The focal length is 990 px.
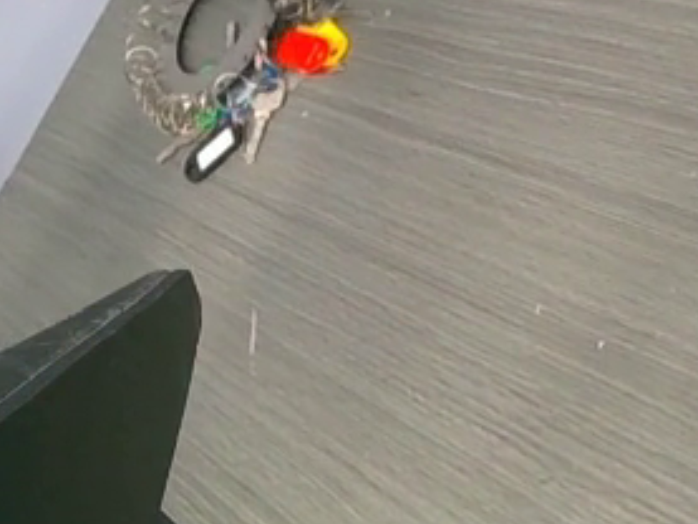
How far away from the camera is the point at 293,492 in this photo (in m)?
0.468

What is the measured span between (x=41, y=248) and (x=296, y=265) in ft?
0.796

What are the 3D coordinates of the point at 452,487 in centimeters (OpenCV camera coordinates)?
(4.3, 9.3, 41.3)

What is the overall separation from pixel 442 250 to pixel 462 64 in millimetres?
100

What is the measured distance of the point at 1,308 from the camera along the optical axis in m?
0.690

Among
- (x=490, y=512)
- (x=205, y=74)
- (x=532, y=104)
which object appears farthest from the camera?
(x=205, y=74)

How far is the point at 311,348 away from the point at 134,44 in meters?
0.312

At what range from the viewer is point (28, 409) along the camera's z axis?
10.0 cm

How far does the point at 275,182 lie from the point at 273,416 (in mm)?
132

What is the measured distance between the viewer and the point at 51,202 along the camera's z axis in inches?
27.45

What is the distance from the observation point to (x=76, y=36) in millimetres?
808

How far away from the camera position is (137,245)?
24.19 inches

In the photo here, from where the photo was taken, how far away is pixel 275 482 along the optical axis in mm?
478

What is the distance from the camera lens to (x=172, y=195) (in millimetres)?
609

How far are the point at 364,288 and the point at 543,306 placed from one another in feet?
0.333

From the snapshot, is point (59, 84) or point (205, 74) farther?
point (59, 84)

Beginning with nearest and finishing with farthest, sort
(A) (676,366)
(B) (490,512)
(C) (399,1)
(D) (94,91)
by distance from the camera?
1. (A) (676,366)
2. (B) (490,512)
3. (C) (399,1)
4. (D) (94,91)

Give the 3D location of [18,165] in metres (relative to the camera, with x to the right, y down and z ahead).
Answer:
(-0.238, -0.072, 0.745)

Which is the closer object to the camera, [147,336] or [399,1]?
[147,336]

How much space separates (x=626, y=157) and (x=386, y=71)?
16.0 cm

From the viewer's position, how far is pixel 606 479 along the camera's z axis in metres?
0.369

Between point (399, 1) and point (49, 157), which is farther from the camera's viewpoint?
point (49, 157)

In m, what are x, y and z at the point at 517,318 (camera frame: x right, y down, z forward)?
(0.072, 0.024, 0.419)
